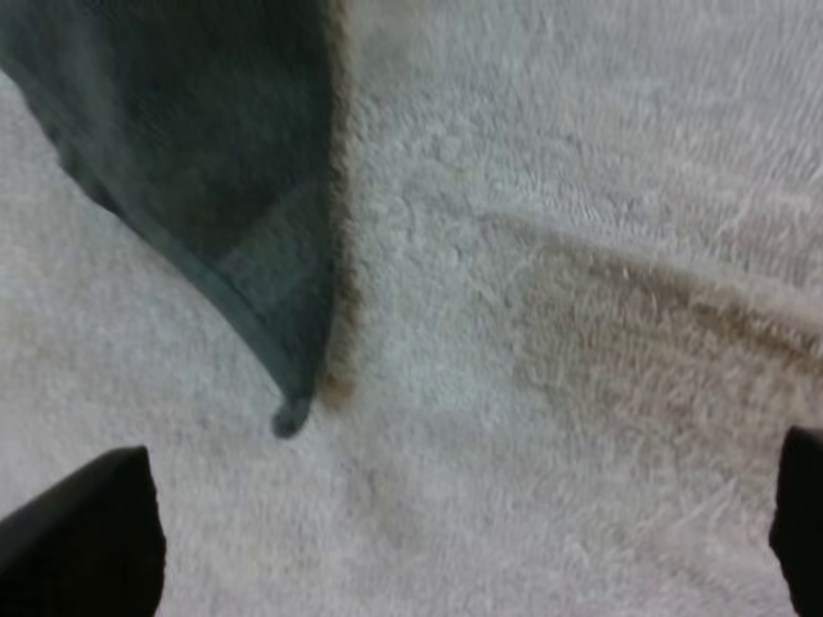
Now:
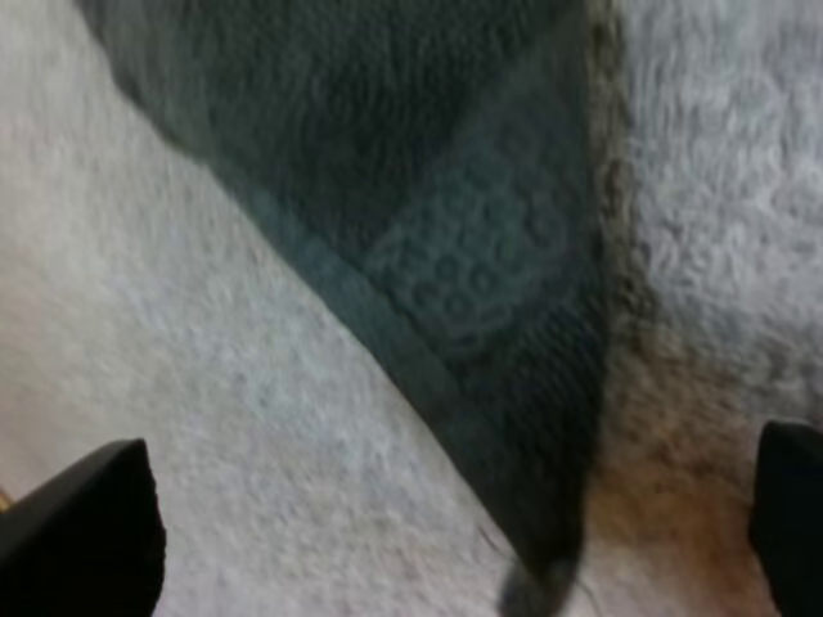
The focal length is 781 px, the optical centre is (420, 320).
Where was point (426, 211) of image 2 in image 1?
[248, 244]
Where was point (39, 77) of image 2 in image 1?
out of view
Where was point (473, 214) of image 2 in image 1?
[271, 246]
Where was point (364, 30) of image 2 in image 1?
[221, 155]
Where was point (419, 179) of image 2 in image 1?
[246, 228]
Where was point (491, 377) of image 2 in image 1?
[276, 323]
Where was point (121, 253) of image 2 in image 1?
[27, 262]
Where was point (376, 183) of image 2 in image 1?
[222, 228]
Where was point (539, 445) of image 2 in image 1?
[297, 356]
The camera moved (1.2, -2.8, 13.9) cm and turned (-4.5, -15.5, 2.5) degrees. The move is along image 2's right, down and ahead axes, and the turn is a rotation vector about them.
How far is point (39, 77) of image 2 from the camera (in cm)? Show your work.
Match in image 1: out of view, so can't triangulate
Depth by eye ≈ 23.4 cm
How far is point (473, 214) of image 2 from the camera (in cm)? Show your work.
Match in image 1: (271, 246)
Lens distortion: small
With the camera's turn undone = (271, 246) rotated by (4.5, 15.5, -2.5) degrees = (479, 187)
Parallax in y = 187 - 214 = -27 px
Pixels from centre = 187 - 320 = -133 px
Depth = (focal length × move down - pixels from centre × move ahead) / parallax = (781 × (-2.8) - (-133) × 13.9) / (-27) = (-2186.8 - (-1848.7)) / (-27) = -338.1 / (-27) = 12.5 cm
